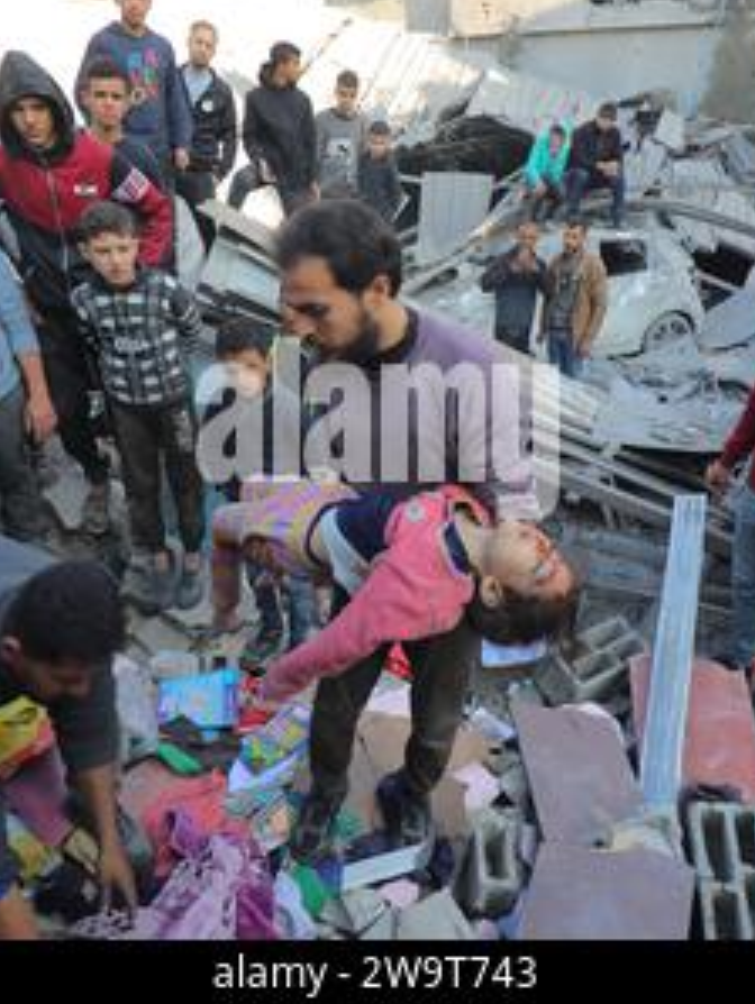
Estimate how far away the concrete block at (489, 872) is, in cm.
224.2
